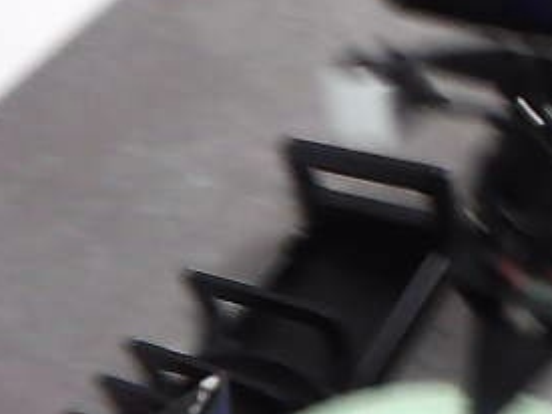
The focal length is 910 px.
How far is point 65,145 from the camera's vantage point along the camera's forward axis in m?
0.794

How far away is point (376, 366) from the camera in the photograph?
496 mm

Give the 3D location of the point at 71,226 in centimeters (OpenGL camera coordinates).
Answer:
(-15.1, -1.5, -71.7)

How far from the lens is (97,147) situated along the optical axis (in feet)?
2.548

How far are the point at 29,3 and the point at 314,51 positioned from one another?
0.291 m

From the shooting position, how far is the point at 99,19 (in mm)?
934

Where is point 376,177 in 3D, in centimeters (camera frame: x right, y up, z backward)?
(5.9, 1.7, -53.6)

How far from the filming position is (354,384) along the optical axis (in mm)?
489

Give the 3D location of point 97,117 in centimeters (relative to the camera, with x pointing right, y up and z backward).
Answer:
(-14.9, 7.5, -80.9)

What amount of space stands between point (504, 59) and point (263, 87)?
0.467 metres

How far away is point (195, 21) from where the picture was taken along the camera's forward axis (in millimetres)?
875

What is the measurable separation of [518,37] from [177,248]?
1.325 ft

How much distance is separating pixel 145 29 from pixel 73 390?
406 mm

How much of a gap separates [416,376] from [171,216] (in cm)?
25.0

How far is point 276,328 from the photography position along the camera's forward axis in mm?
525

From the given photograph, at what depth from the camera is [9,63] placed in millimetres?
899

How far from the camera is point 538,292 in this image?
0.323 m

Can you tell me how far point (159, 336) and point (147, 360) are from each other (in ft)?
0.347
